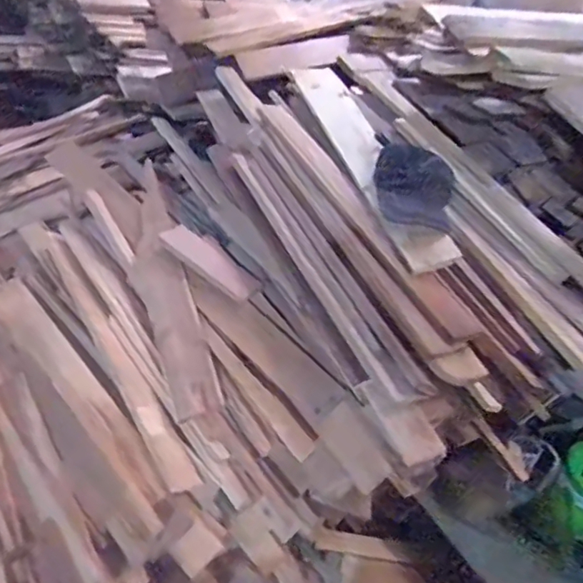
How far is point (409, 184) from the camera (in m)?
1.099
